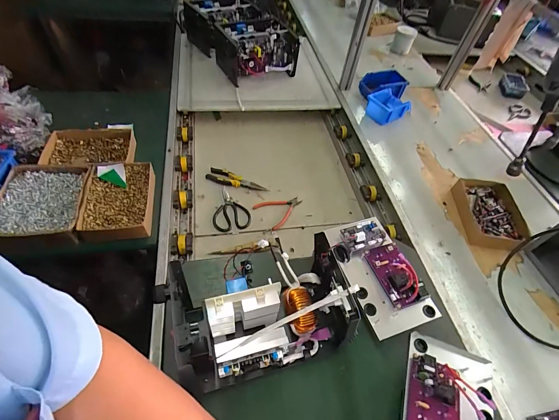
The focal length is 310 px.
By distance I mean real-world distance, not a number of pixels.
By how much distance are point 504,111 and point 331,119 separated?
97.4 cm

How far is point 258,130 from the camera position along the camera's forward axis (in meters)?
1.18

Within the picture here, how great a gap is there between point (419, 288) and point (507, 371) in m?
0.24

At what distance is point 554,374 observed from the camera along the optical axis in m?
0.62

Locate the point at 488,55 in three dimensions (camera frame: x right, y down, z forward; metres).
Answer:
(0.797, -0.589, 1.167)

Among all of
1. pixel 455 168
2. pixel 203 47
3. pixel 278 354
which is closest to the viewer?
pixel 278 354

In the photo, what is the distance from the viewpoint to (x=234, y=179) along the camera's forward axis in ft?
3.15

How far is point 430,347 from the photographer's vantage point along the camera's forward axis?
0.58 meters

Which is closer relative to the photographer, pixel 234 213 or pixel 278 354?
pixel 278 354

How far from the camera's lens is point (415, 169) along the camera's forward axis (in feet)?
3.34

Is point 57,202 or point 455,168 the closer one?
point 57,202

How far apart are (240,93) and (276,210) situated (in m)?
0.54

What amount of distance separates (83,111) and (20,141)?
263mm

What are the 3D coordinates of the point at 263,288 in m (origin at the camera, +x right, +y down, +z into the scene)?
(-0.027, 0.135, 0.523)

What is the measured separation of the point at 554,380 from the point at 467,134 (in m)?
0.84

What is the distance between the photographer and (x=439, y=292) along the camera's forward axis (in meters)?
0.71

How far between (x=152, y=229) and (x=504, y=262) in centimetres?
87.7

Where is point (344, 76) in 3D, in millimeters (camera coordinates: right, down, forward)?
(259, -535, 1223)

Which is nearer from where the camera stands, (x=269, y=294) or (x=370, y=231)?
(x=269, y=294)

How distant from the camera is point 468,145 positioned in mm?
1097

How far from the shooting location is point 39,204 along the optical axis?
28.75 inches

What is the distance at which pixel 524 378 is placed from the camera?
612mm

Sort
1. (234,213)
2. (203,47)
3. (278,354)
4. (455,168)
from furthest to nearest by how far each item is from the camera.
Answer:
1. (203,47)
2. (455,168)
3. (234,213)
4. (278,354)
